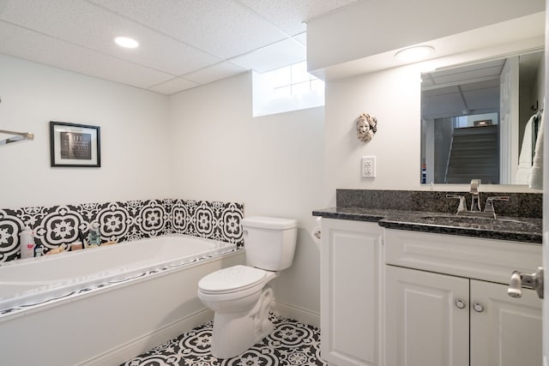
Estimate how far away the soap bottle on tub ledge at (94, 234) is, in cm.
274.0
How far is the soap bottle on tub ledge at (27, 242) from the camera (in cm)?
233.2
